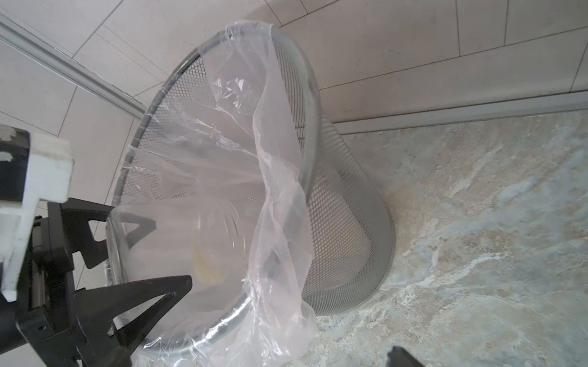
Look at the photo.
1. The point at (13, 187): more than 8 cm from the lens or not?
Yes
2. Tell me if the point at (503, 139) is nearer to the camera than 60 cm.
Yes
3. Estimate the camera's range to the point at (401, 191). (in centimetres)
40.4 cm
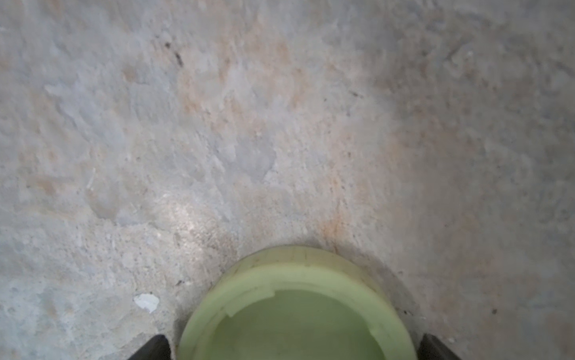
4. The point at (440, 95): more than 15 cm from the lens or not?
No
5. Tell me if the tabletop @ (209, 106) is nearer to the camera than 5 cm.
No
6. Estimate the camera's range to the point at (391, 127). (in centimetres)
9.0 cm
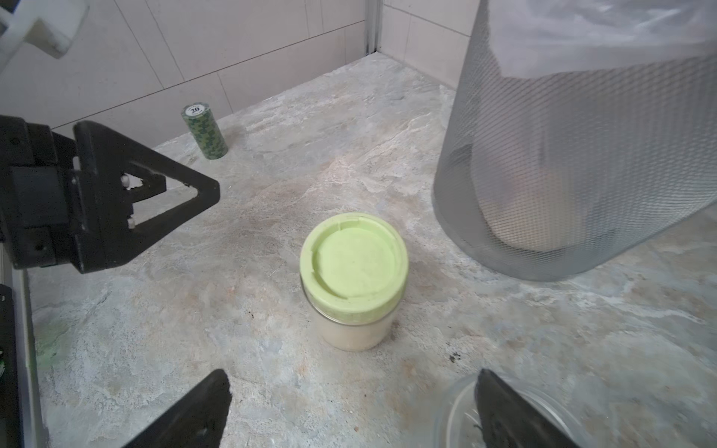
7. The point at (297, 298): more than 13 cm from the lens or not?
Yes
8. Tell me if the point at (67, 383) is nearer to the camera than 10 cm.
No
9. Estimate the camera's range to the point at (415, 322). (in centimetres)
26.6 cm
